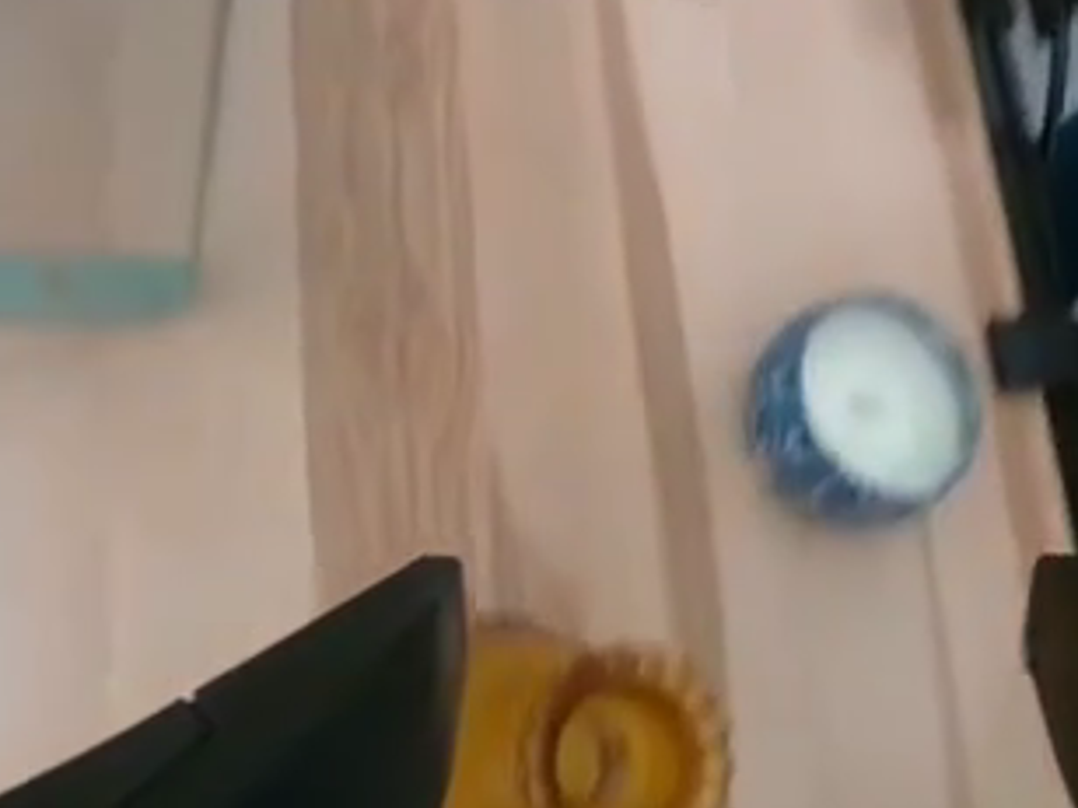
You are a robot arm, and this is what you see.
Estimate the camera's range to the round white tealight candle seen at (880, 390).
~335 mm
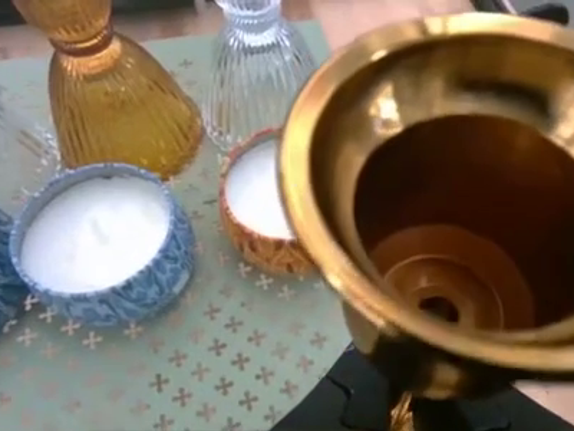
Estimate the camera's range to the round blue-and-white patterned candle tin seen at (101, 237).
~174 mm
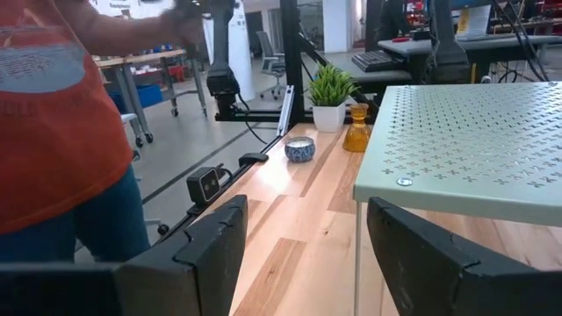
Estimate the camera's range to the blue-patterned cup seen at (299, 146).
~572 mm
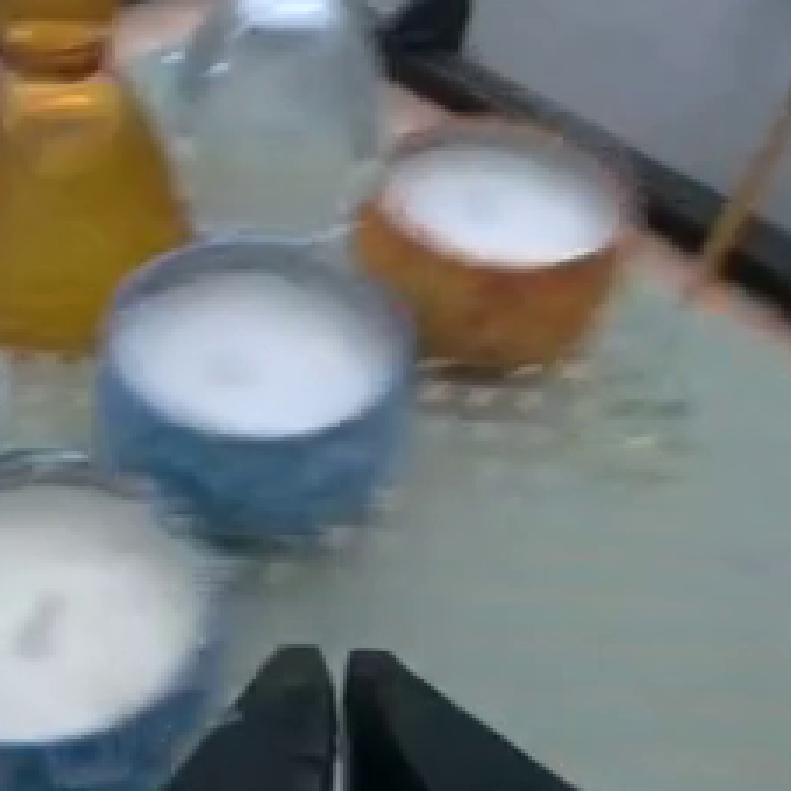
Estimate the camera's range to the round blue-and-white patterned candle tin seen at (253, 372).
~222 mm
